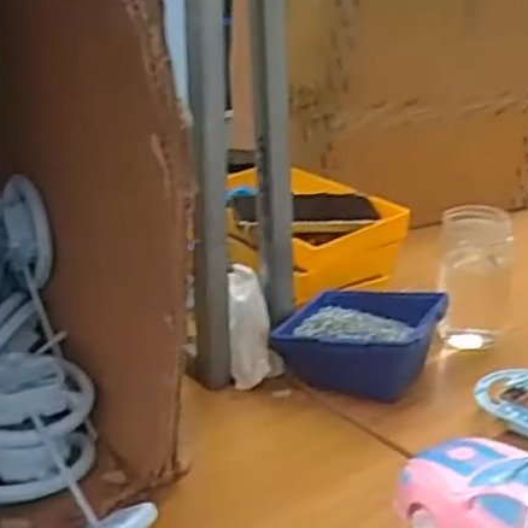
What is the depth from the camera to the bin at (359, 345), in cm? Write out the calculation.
Opposite edges: (270, 344), (430, 346)
Actual span parallel to the image plane ≈ 15.1 cm
Span in pixels = √((430 - 270)² + (346 - 344)²) = 160 px
Focal length ≈ 820 px
Distance = focal length · actual span / span in pixels = 820 · 15.1 / 160 = 77.4 cm
